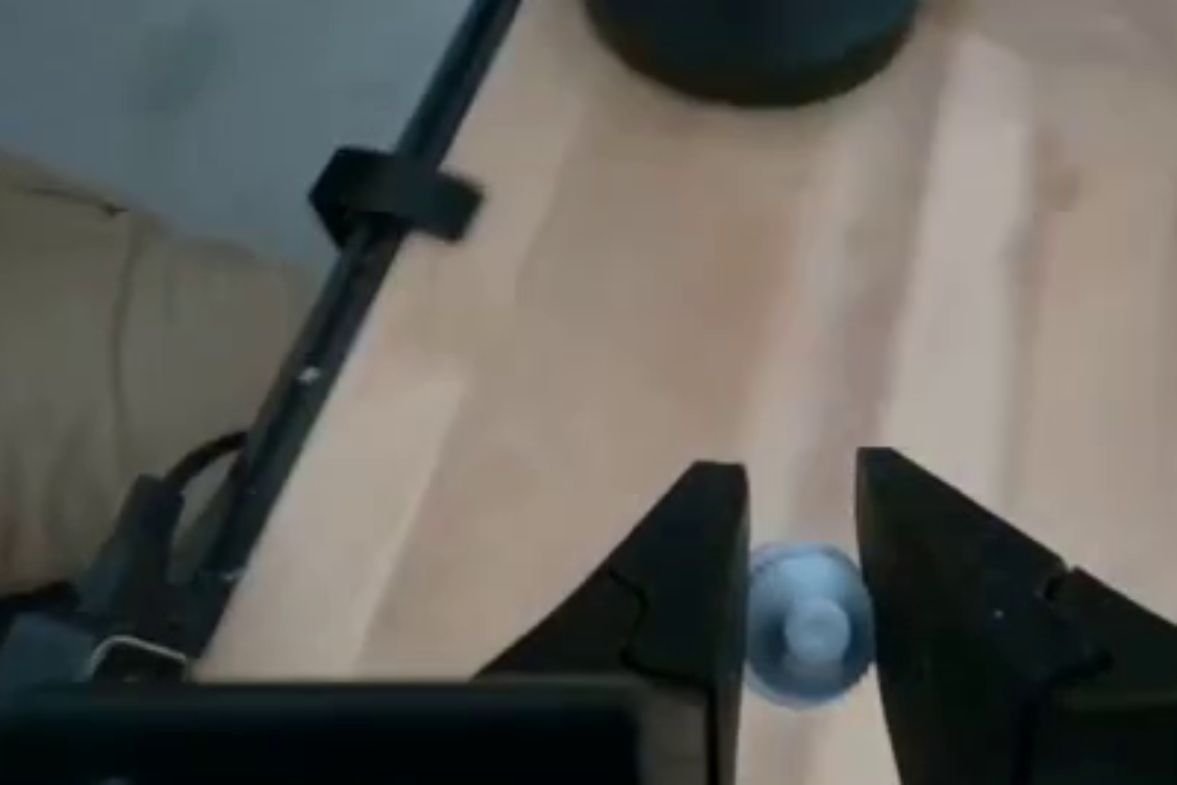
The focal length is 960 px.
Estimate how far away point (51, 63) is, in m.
1.293
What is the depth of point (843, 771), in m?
0.273
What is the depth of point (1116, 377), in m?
0.333
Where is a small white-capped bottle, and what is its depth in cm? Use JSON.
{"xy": [798, 621], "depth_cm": 9.3}
